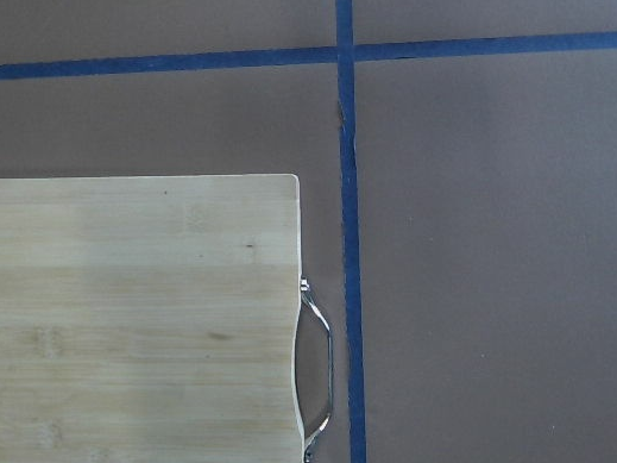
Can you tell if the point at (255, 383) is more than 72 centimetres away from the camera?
no
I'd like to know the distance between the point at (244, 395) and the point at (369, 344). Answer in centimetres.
The distance is about 8.3 centimetres.
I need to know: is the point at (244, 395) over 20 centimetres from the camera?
yes
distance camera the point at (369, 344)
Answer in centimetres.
Approximately 34.8 centimetres.
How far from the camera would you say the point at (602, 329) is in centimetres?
33.7 centimetres.
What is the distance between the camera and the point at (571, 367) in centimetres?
Its depth is about 34.0 centimetres.
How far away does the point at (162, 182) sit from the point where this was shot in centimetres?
33.9 centimetres.
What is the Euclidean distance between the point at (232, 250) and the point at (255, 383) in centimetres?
It comes to 8.3 centimetres.
